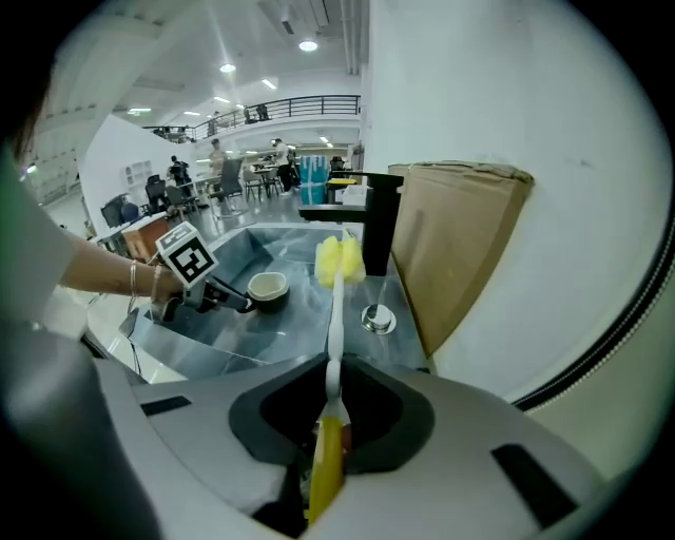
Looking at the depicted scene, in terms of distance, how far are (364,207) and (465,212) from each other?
153 mm

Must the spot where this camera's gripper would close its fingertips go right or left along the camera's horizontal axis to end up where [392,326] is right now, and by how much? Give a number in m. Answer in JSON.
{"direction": "right", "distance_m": 0.080}

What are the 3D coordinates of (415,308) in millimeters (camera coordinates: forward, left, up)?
(246, -130, -58)

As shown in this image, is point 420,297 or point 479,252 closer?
point 479,252

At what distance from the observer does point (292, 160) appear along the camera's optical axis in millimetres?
3885

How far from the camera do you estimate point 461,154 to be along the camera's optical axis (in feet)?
0.503

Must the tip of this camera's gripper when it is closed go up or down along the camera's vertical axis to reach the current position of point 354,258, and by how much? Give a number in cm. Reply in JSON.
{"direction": "up", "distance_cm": 6.9}

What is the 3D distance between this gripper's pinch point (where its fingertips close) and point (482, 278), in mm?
152

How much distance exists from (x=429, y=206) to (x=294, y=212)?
112.08 inches

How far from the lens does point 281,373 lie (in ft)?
0.229

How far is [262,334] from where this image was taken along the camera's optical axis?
315 millimetres

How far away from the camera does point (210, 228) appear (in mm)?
2285

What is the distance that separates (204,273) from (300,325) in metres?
0.222

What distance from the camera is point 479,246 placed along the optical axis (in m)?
0.117

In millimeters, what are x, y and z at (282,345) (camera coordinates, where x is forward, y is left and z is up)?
(302, 113, -147)

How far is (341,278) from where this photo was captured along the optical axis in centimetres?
15.4

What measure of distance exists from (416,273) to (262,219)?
2.766m

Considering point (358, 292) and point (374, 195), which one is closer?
point (374, 195)

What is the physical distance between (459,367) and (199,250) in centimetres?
37.4

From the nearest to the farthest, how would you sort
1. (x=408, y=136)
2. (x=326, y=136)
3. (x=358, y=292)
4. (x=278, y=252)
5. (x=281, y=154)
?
(x=358, y=292), (x=408, y=136), (x=278, y=252), (x=281, y=154), (x=326, y=136)

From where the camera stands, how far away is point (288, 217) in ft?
8.223

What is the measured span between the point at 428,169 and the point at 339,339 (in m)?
0.297

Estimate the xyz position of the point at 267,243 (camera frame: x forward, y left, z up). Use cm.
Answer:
(52.2, 24.3, 10.8)

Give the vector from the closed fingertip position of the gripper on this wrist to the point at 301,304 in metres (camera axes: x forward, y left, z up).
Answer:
(0.293, 0.086, -0.025)

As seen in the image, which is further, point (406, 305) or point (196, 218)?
point (196, 218)

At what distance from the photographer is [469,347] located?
12.7cm

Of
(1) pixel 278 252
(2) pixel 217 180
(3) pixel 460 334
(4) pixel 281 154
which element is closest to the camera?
(3) pixel 460 334
